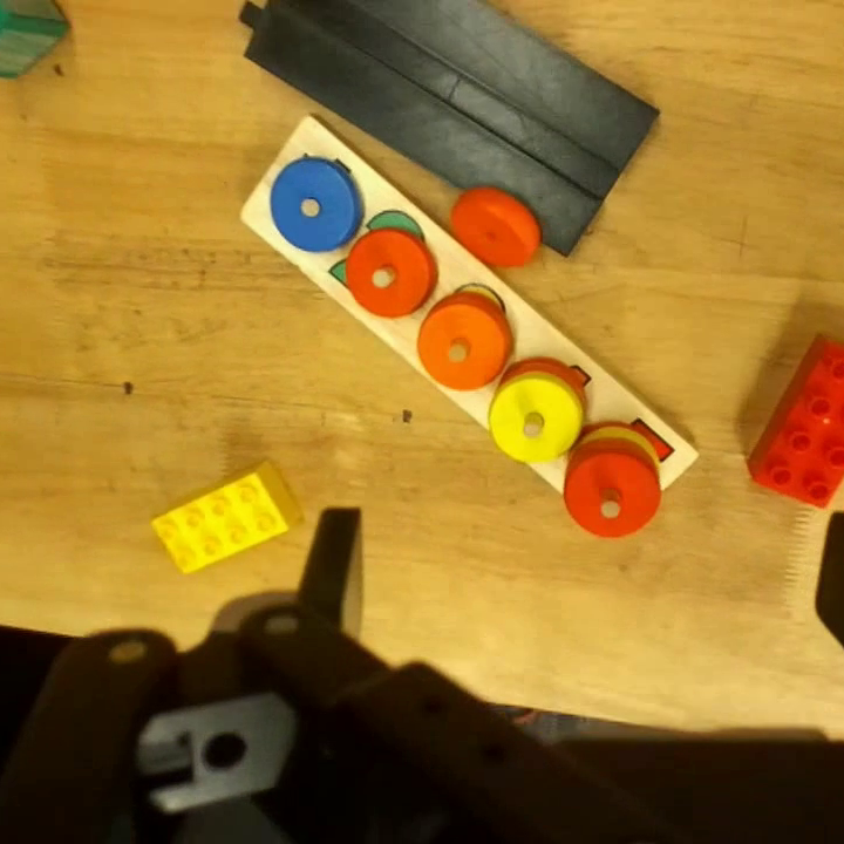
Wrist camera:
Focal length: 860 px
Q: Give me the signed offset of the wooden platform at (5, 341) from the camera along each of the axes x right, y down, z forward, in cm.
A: (-21.0, -4.1, 42.1)
